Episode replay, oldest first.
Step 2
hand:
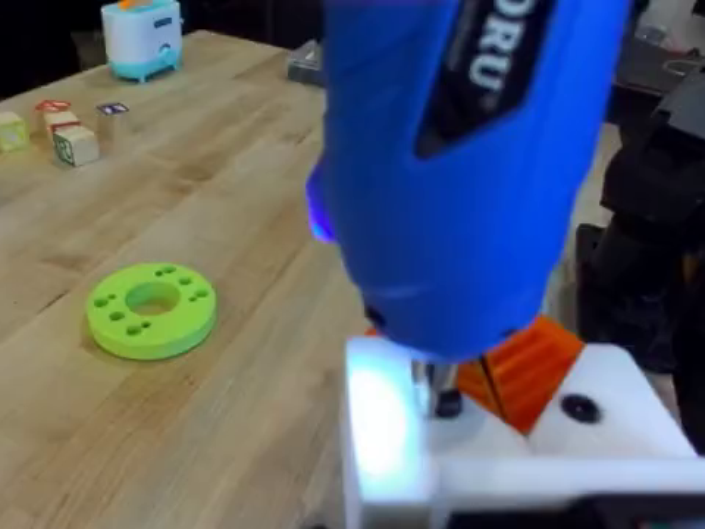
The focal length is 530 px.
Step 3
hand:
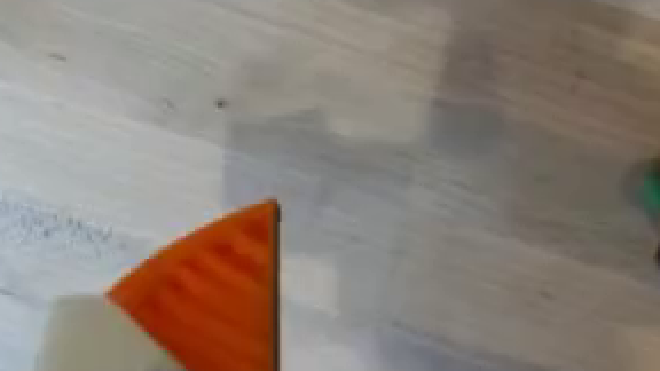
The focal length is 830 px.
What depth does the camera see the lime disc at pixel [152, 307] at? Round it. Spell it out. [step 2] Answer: thirty-nine centimetres
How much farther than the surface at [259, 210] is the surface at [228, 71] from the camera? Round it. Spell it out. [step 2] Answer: thirty-two centimetres
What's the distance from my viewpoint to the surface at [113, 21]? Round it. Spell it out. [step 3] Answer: thirty-two centimetres
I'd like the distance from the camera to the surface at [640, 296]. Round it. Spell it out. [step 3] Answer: thirty-two centimetres
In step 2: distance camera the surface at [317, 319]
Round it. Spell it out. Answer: forty-one centimetres
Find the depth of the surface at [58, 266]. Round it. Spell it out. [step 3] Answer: thirty-four centimetres
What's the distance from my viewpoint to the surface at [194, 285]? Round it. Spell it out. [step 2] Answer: thirty-nine centimetres
